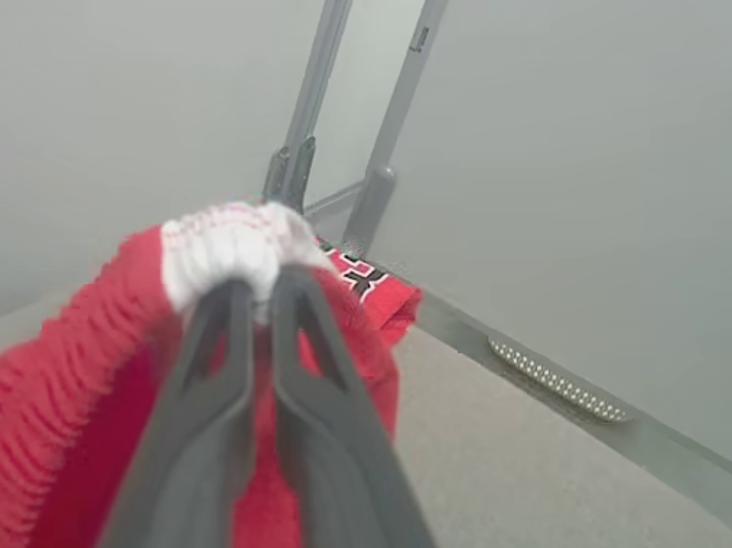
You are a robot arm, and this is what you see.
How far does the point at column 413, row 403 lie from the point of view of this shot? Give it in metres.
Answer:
The depth is 0.488 metres.
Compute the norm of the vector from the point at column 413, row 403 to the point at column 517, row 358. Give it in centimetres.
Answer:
About 53.0 centimetres, straight-line.
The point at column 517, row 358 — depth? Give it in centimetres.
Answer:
Its depth is about 99.0 centimetres.
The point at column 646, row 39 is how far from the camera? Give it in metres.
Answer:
0.803 metres or so.
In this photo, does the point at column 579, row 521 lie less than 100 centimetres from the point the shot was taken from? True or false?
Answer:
True.
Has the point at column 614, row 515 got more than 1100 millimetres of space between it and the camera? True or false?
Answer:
False.
